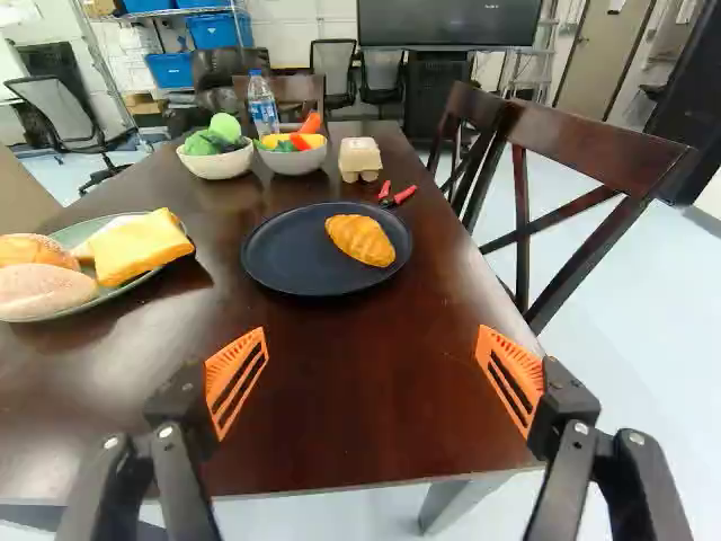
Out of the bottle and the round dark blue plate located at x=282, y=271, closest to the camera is the round dark blue plate.
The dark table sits 0.221 m from the camera.
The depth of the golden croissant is 0.380 m.
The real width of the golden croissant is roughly 0.063 m.
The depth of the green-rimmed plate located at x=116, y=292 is 0.311 m.
